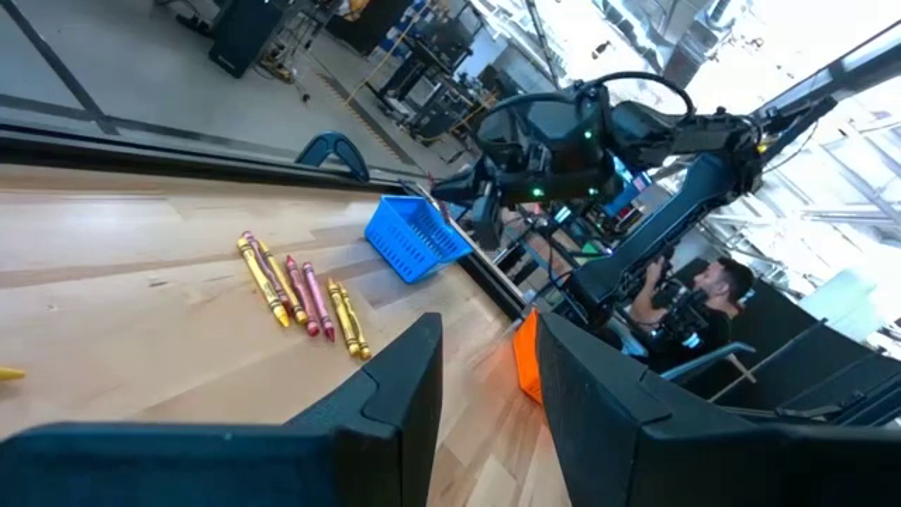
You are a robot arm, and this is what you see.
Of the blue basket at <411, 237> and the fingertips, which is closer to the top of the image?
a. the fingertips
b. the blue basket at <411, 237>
b.
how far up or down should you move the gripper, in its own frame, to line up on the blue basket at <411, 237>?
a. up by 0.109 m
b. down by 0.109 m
b.
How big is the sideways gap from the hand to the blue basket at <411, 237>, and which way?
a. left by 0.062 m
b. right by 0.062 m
a.
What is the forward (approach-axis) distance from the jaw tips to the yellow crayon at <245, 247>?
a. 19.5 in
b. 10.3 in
b.
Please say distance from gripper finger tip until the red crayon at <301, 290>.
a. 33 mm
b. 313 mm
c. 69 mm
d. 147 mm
b.
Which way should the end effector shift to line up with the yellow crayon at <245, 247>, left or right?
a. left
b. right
a.
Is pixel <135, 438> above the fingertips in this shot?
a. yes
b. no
b.
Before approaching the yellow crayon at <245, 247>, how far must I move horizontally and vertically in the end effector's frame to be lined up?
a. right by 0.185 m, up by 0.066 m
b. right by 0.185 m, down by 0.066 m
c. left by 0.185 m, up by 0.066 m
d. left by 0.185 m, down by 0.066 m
d.
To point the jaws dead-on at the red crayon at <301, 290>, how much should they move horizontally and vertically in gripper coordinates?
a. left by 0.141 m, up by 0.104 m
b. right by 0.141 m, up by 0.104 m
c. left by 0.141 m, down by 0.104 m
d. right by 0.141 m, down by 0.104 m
c.
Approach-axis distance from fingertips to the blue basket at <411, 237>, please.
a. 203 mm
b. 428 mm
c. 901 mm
b.
